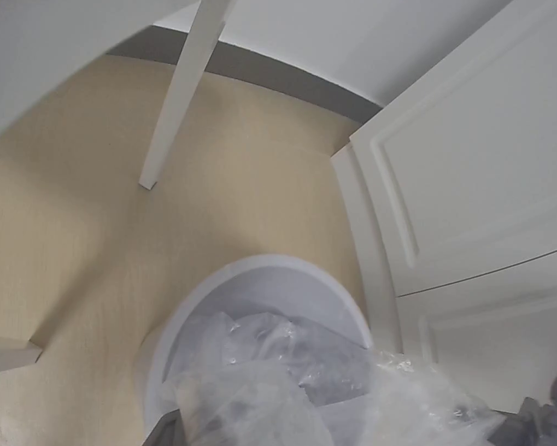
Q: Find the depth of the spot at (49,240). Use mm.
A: That's 324 millimeters.
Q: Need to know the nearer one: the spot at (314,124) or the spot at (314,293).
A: It's the spot at (314,293).
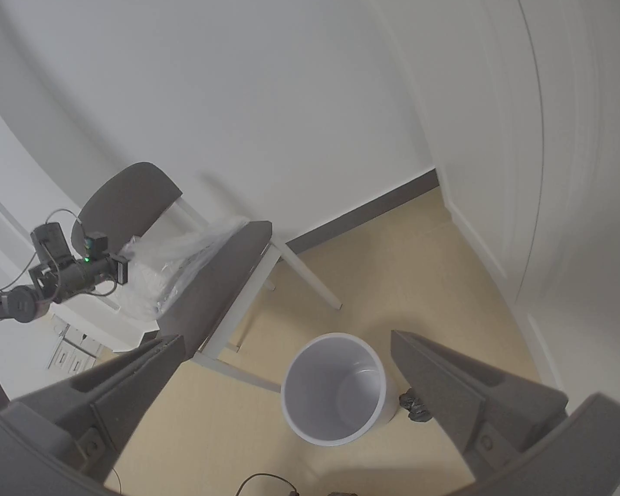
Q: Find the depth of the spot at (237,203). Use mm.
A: That's 904 millimeters.
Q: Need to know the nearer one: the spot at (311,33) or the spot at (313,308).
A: It's the spot at (311,33).
